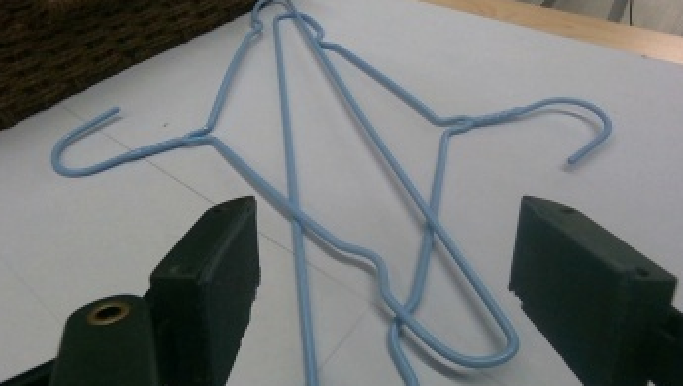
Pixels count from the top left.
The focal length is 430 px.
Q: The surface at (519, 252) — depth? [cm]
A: 9.8
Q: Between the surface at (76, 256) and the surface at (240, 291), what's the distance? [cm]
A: 18.1
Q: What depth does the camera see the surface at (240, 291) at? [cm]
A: 8.6
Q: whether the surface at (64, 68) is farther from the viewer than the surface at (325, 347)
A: yep
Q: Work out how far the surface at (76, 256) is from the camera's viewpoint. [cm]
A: 22.3
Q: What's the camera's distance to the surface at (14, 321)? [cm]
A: 19.8
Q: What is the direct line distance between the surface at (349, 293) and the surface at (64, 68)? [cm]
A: 27.7
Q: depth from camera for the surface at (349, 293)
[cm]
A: 19.8
